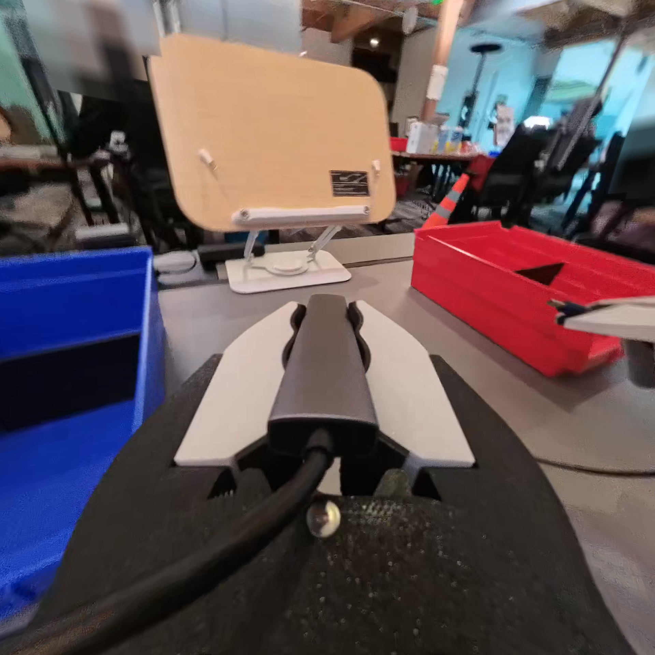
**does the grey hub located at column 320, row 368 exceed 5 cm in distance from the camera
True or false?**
True

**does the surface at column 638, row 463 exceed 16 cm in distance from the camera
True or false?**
True

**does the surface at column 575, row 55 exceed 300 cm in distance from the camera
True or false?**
True

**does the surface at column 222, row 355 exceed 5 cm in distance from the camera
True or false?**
True

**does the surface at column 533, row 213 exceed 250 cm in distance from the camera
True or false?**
True

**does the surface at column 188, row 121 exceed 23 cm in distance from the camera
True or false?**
True

